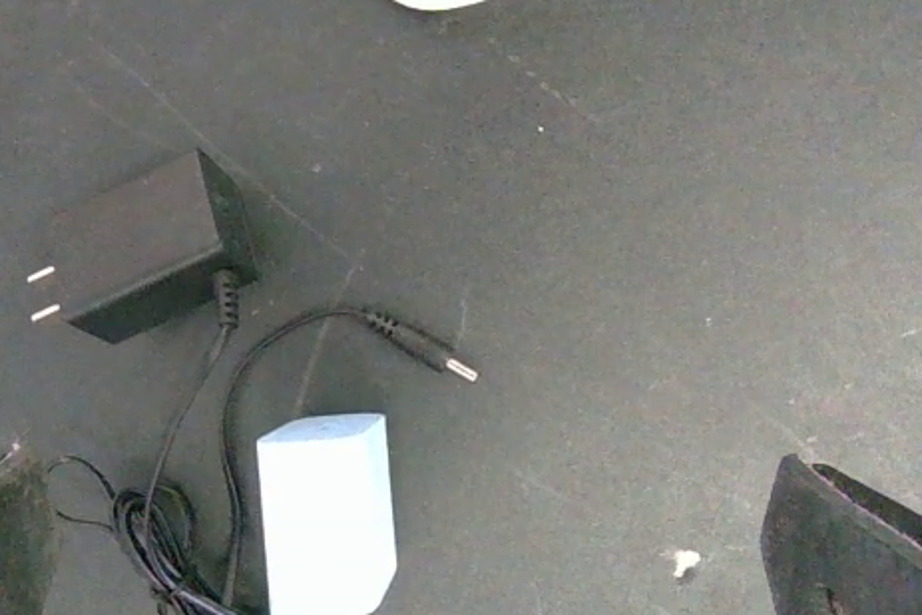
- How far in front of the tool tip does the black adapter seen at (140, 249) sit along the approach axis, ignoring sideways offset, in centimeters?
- Around 11.0 cm forward.
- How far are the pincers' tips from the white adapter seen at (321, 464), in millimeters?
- Distance is 93 mm.
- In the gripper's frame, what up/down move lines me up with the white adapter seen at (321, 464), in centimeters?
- The gripper should go 5.7 cm down.
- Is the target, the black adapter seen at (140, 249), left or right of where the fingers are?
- I'm going with left.
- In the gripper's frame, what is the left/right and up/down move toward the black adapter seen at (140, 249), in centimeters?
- Shift 7.2 cm left and 2.0 cm down.
